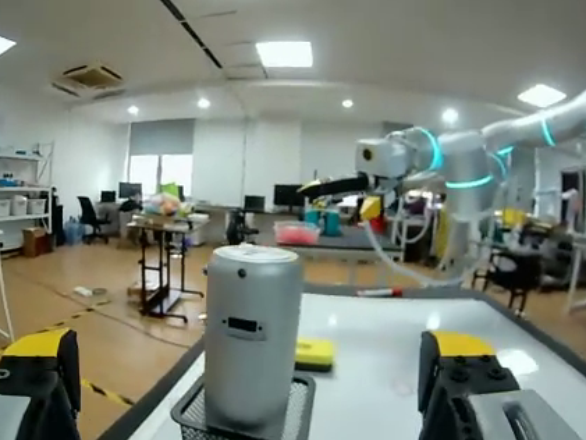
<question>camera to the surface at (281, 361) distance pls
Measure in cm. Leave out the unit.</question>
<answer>14</answer>
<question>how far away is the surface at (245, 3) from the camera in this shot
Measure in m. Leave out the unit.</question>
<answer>1.99</answer>
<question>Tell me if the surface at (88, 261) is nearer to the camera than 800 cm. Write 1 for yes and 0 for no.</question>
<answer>1</answer>
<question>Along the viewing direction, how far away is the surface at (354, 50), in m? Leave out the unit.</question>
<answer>2.84</answer>
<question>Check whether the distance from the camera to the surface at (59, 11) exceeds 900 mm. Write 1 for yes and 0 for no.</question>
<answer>1</answer>
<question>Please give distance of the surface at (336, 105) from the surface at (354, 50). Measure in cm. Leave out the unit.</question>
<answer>159</answer>
